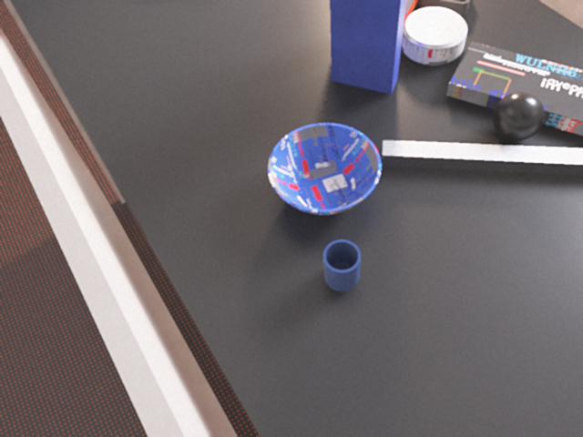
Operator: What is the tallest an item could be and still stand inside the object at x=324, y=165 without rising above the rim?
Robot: 4.3cm
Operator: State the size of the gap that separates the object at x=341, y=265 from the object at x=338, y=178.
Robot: 3.4cm
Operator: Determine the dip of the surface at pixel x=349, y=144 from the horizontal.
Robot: 59°
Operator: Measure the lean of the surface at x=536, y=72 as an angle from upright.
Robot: 90°
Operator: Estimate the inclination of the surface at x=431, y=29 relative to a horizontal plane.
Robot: 0°
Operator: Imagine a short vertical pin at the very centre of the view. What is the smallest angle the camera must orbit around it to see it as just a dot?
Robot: 33°
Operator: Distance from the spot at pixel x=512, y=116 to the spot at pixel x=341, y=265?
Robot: 26.1cm
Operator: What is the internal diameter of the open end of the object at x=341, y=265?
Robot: 3.2cm
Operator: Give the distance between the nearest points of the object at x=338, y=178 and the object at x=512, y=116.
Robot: 15.1cm
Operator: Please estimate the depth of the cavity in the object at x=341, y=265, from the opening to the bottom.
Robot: 4.2cm
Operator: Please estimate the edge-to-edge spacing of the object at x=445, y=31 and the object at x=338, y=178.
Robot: 18.0cm
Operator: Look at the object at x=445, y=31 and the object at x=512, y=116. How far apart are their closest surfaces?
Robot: 11.0cm
